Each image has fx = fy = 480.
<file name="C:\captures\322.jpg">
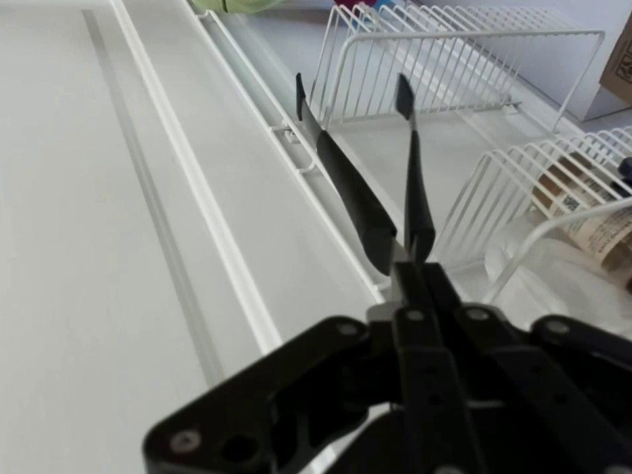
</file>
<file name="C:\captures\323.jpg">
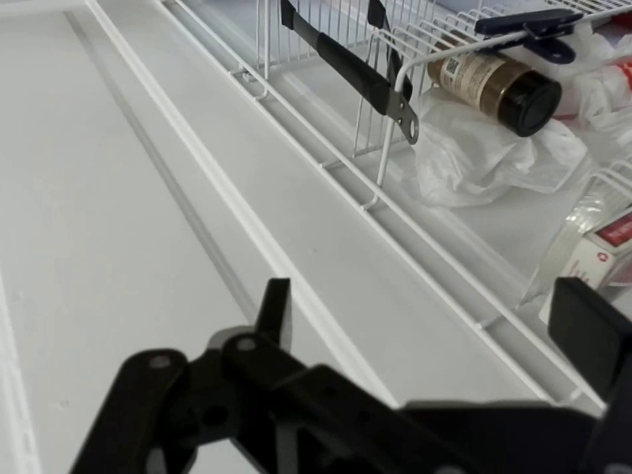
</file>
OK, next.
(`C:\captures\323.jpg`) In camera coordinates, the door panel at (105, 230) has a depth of 0.371 meters.
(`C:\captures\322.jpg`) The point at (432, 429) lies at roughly 0.078 meters from the camera.
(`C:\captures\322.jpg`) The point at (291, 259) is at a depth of 0.340 meters.
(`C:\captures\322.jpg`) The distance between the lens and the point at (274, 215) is 0.368 meters.
